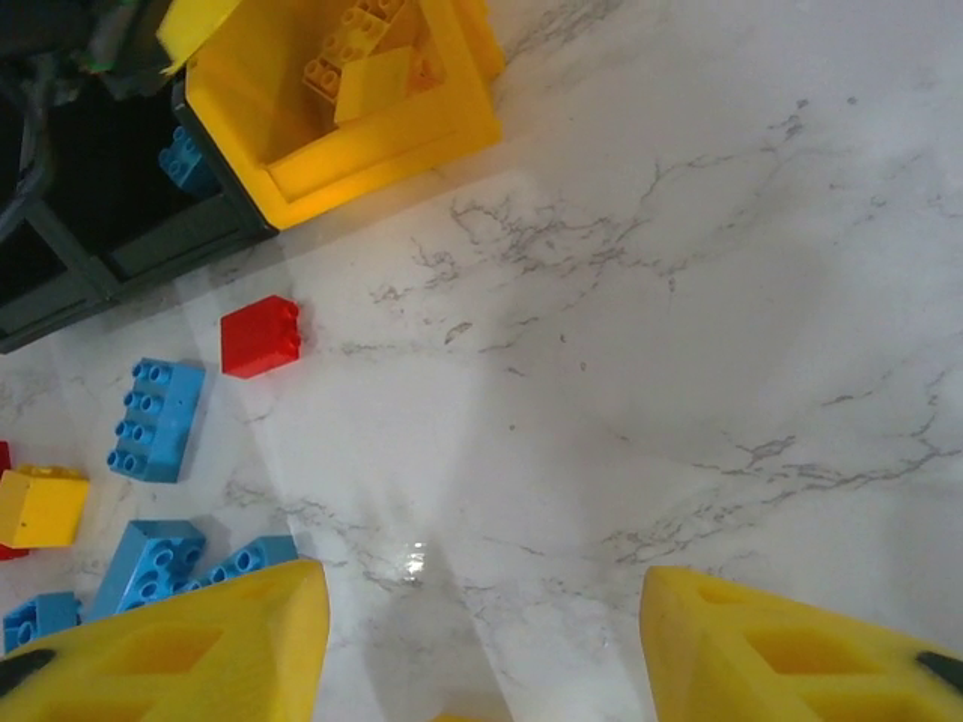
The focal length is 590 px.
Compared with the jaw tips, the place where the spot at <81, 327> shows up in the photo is higher.
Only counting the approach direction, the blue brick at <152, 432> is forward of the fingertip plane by 19.2 cm.
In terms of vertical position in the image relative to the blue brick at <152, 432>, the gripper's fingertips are further down.
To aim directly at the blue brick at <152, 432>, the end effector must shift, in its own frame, down.
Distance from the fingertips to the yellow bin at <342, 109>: 23.8 cm.
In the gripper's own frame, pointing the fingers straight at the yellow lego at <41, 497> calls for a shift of 25.0 cm left and 13.3 cm down.
